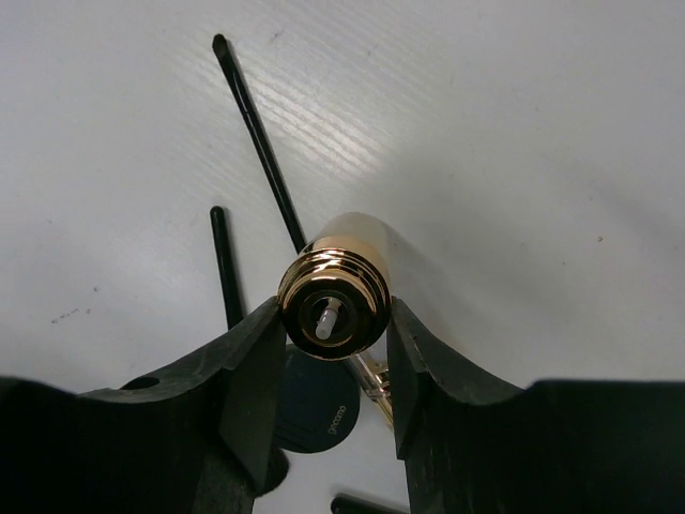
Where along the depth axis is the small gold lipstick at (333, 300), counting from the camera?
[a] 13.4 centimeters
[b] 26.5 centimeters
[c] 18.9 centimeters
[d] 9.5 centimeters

a

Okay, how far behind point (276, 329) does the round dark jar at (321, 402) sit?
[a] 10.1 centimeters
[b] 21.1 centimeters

a

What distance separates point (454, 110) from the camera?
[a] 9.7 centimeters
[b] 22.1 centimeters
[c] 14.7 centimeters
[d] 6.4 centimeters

b

